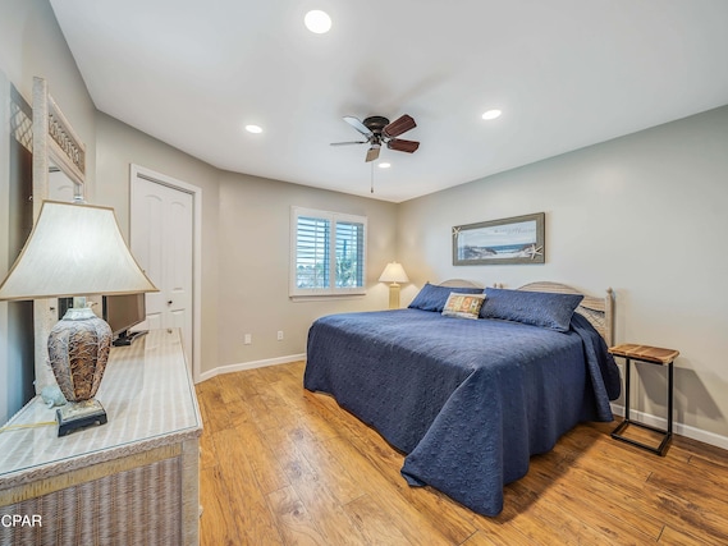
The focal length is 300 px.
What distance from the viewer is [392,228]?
504 cm

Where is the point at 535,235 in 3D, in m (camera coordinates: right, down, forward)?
(1.84, -0.40, 3.22)

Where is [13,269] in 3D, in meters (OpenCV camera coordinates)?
(-0.88, -0.01, 0.73)

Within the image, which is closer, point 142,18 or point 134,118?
point 142,18

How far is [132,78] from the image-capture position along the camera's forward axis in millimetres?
1837

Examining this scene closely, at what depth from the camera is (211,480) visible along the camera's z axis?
5.68 ft

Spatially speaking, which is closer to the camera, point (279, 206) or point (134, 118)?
point (134, 118)

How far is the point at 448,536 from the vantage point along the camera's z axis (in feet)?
4.56

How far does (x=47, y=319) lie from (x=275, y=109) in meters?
1.84

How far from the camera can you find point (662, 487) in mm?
1737

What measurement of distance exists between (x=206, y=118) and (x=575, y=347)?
3376 millimetres

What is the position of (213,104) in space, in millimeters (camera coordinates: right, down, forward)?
(-1087, -1213, 2111)

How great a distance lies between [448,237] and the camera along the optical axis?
4180mm

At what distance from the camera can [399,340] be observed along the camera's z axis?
2.20 metres

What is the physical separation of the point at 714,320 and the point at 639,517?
1.61 meters

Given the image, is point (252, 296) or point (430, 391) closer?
point (430, 391)

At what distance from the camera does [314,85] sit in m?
1.89

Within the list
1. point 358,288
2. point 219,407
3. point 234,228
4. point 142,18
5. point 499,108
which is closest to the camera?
point 142,18

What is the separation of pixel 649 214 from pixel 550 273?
0.90m

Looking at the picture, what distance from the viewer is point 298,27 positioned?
4.76 ft

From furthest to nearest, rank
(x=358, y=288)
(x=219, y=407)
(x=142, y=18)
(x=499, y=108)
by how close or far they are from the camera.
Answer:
(x=358, y=288), (x=219, y=407), (x=499, y=108), (x=142, y=18)

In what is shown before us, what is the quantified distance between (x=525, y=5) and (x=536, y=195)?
224cm

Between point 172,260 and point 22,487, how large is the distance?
2565 mm
